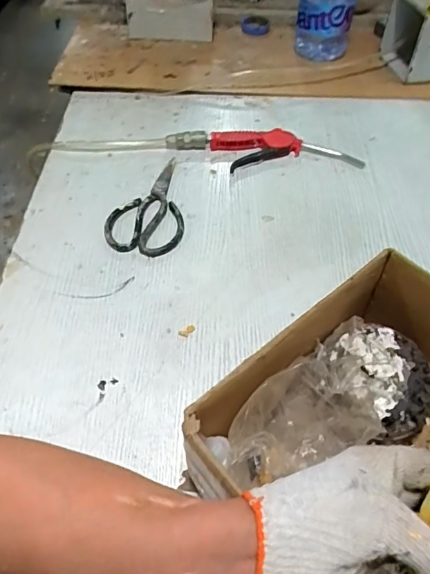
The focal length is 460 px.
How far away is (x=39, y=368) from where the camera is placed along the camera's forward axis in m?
0.480

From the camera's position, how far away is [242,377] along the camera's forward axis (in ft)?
1.138

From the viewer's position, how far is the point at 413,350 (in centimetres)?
41.4

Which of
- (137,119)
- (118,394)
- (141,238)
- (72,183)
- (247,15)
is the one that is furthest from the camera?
(247,15)

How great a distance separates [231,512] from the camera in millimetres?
242

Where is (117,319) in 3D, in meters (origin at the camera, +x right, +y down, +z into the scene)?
(-0.109, 0.036, 0.518)

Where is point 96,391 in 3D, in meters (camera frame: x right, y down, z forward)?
(-0.120, 0.105, 0.464)

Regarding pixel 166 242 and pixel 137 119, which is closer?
pixel 166 242

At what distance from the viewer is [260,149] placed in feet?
2.345

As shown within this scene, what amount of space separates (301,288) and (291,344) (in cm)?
17.4

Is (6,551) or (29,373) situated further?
(29,373)

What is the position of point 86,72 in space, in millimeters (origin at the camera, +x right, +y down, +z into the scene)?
(-230, -385, 825)

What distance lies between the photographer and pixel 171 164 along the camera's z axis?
0.682m

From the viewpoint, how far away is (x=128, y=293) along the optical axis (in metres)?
0.542

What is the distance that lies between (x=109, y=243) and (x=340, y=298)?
1.012ft

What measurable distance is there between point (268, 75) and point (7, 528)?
2.696 feet

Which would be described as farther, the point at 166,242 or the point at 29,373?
the point at 166,242

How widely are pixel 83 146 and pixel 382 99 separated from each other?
0.539 metres

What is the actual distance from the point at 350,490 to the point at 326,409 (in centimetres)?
15.4

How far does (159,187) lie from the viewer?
64.4 centimetres

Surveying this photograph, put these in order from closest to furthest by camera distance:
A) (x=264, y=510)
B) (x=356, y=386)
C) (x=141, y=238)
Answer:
(x=264, y=510), (x=356, y=386), (x=141, y=238)

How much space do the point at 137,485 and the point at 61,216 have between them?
0.434 meters

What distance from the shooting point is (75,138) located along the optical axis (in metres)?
0.727
